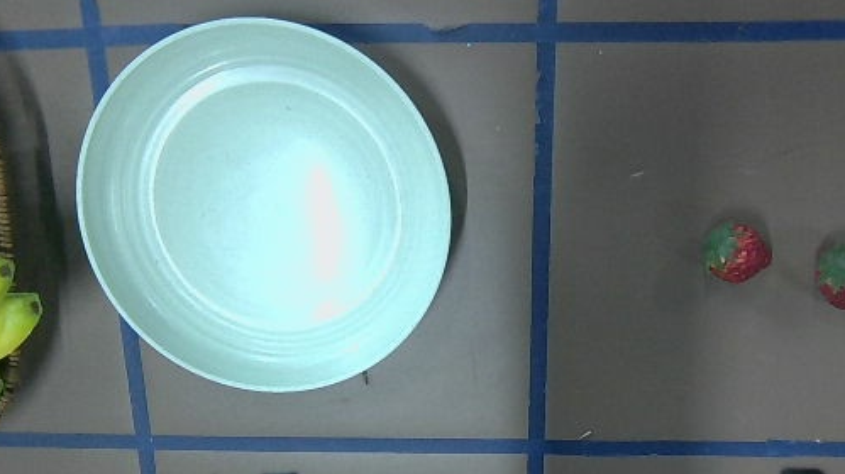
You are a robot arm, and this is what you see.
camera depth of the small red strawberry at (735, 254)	0.410 m.
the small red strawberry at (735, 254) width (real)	0.031 m.
